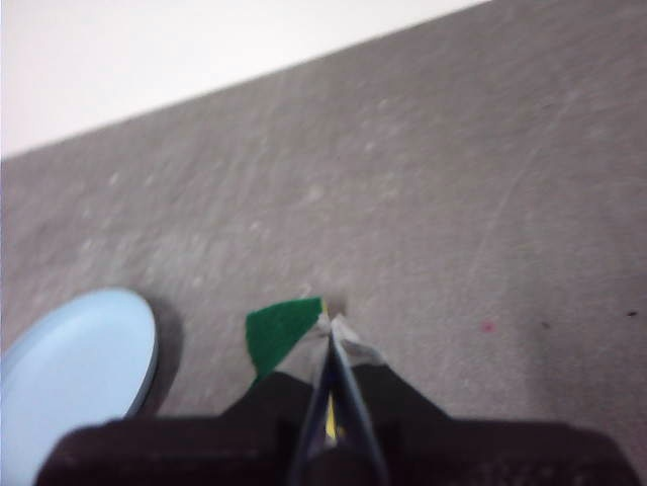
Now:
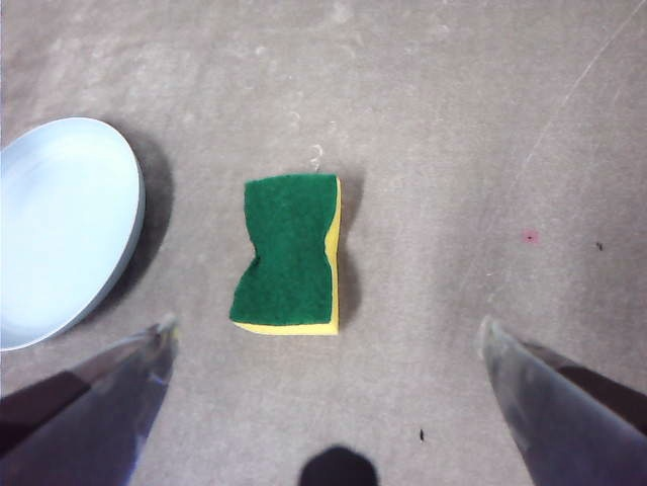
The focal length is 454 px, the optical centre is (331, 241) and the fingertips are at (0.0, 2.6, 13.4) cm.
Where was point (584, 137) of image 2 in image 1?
[512, 247]
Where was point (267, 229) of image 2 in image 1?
[266, 348]
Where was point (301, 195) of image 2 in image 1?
[293, 316]
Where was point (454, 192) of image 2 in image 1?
[420, 303]
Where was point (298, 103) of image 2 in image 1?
[287, 257]
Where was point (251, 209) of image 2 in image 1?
[251, 335]
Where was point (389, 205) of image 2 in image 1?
[369, 320]
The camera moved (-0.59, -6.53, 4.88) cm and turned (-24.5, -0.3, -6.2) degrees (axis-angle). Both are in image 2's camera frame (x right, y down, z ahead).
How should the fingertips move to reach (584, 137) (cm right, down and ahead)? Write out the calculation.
Match in image 1: (512, 247)
Lens distortion: small
With the camera's turn undone = (512, 247) rotated by (24.5, 0.3, 6.2) degrees = (539, 64)
Disparity in y = 64 − 137 = -73 px
Pixels from centre = 64 − 241 = -177 px
Depth = (focal length × move down − pixels from centre × move ahead) ÷ disparity = (454 × (-6.53) − (-177) × 4.88) ÷ (-73) = (-2964.62 − (-863.76)) ÷ (-73) = -2100.86 ÷ (-73) = 28.8 cm
Right of the camera = (x − centre x) × depth ÷ focal length = (584 − 331) × 28.8 ÷ 454 = 16.0 cm
Down from the camera = (y − centre y) × depth ÷ focal length = (137 − 241) × 28.8 ÷ 454 = -6.6 cm
From the fingertips = (right, down, depth) − fingertips = (16.0, -6.6, 28.8) − (0.0, 2.6, 13.4) = (16.0, -9.2, 15.4) cm
If I closed now, would that point be between the fingertips? no
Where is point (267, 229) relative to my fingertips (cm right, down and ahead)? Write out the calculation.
Match in image 1: (266, 348)
Lens distortion: small
With the camera's turn undone = (266, 348) rotated by (24.5, 0.3, 6.2) degrees = (268, 144)
Disparity in y = 144 − 229 = -85 px
Pixels from centre = 144 − 241 = -97 px
Depth = (focal length × move down − pixels from centre × move ahead) ÷ disparity = (454 × (-6.53) − (-97) × 4.88) ÷ (-85) = (-2964.62 − (-473.36)) ÷ (-85) = -2491.26 ÷ (-85) = 29.3 cm
Right of the camera = (x − centre x) × depth ÷ focal length = (267 − 331) × 29.3 ÷ 454 = -4.1 cm
Down from the camera = (y − centre y) × depth ÷ focal length = (229 − 241) × 29.3 ÷ 454 = -0.8 cm
From the fingertips = (right, down, depth) − fingertips = (-4.1, -0.8, 29.3) − (0.0, 2.6, 13.4) = (-4.1, -3.4, 15.9) cm
If I closed now, would that point be between the fingertips? no
